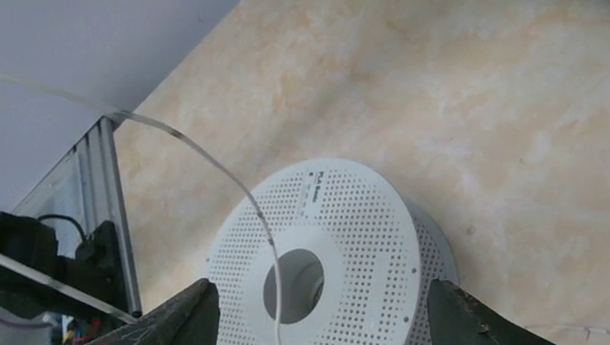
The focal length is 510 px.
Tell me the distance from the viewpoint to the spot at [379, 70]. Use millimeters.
Approximately 489 mm.
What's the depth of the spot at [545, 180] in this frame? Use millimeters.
Somewhere near 344 mm.
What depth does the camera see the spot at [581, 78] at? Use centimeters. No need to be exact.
36 cm.
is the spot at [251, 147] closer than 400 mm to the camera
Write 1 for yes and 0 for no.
0
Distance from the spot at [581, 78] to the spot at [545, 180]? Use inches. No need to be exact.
Roughly 3 in in a straight line.
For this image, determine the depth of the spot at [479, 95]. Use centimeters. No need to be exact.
It's about 41 cm away.
